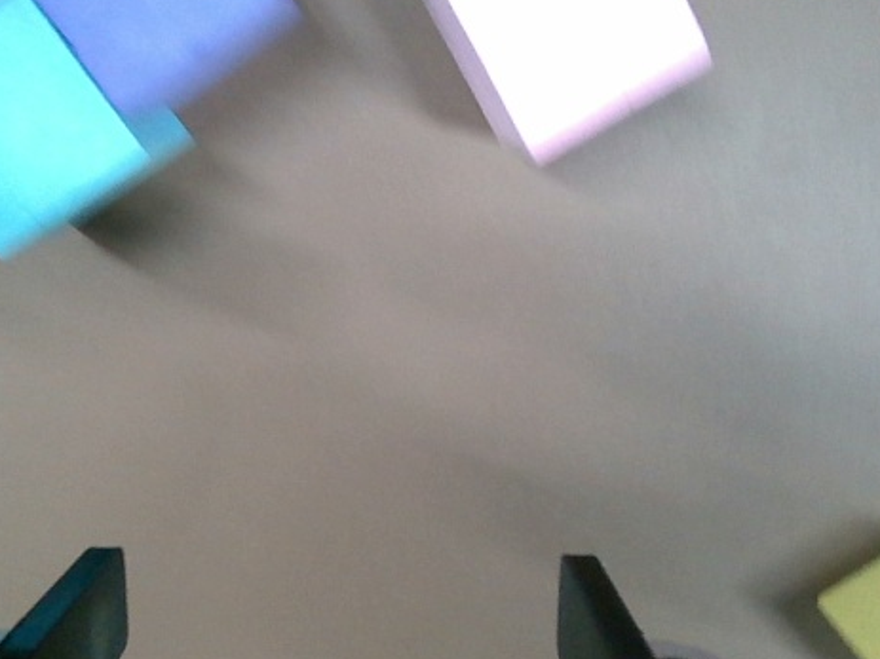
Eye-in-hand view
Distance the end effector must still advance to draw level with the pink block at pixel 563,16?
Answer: The pink block at pixel 563,16 lies ahead of the gripper tips, along the gripper axis, by 6 centimeters.
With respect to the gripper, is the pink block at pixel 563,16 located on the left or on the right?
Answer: With the gripper as reference, the pink block at pixel 563,16 sits to the right.
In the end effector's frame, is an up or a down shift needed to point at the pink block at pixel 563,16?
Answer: For pointing at the pink block at pixel 563,16, the required vertical shift in the tool frame is up.
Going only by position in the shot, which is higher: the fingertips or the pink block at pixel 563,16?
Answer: In the shot, the pink block at pixel 563,16 appears higher than the fingertips.
